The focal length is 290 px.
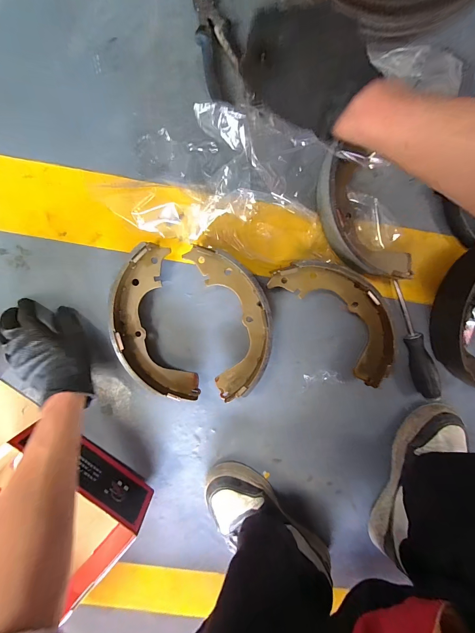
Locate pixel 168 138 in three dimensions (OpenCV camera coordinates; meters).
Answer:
(-0.099, -0.257, 0.415)

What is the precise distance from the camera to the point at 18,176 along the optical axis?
16.38 inches

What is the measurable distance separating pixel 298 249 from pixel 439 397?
0.325m

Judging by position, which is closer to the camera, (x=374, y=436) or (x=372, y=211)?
(x=372, y=211)

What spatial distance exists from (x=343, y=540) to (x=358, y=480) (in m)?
0.125

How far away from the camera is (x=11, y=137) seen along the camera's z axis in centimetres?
41.0

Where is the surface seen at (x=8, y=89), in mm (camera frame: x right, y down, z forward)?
(-321, -317, 401)

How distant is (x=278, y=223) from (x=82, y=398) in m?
0.371

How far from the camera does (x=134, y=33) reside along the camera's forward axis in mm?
393

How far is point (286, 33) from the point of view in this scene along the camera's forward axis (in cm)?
22.7

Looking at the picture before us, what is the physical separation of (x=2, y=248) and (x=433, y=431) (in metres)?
0.723

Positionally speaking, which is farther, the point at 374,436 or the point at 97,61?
the point at 374,436

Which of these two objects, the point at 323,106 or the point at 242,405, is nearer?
the point at 323,106

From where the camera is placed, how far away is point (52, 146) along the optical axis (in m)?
0.414

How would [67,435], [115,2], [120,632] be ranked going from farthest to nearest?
[120,632], [115,2], [67,435]

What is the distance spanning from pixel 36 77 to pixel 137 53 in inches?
5.74

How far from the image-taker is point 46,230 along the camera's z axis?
1.416 feet

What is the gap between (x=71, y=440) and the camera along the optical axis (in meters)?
0.350

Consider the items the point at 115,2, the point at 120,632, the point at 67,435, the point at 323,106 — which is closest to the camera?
the point at 323,106

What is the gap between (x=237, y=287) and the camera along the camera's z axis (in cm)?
42.4

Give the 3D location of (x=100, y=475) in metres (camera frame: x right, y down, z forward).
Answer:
(-0.213, 0.247, 0.443)

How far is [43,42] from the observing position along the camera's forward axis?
0.390 meters

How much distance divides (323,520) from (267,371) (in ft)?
1.014
